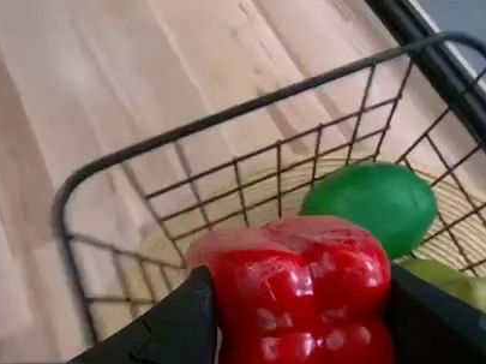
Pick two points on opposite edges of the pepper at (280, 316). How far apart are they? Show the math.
Actual size ≈ 4.0 cm
Edges: (219, 328), (387, 298)
Size in the image = √((387 - 219)² + (328 - 298)²) = 171 px
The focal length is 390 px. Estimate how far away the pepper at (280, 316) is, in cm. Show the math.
Depth = focal length × actual size / size in the image = 390 × 4.0 / 171 = 9.1 cm
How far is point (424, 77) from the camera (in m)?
0.34
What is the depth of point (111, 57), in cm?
34.1
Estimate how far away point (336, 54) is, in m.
0.35
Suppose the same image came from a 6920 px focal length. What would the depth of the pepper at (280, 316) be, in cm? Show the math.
Depth = focal length × actual size / size in the image = 6920 × 4.0 / 171 = 161.9 cm
